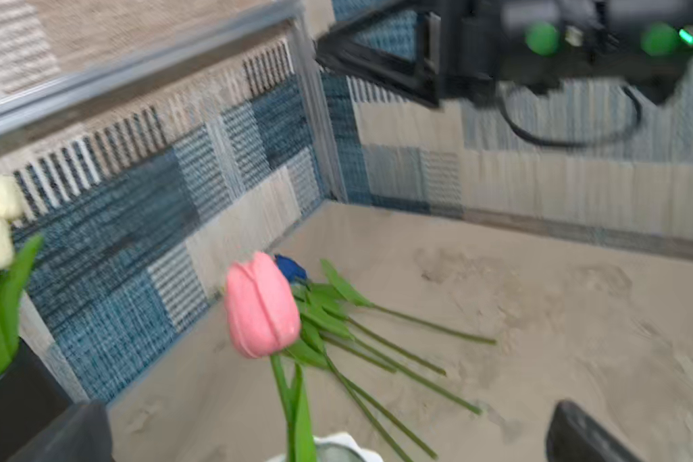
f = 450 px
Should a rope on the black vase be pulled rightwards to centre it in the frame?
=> yes
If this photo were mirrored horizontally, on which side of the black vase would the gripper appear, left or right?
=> left
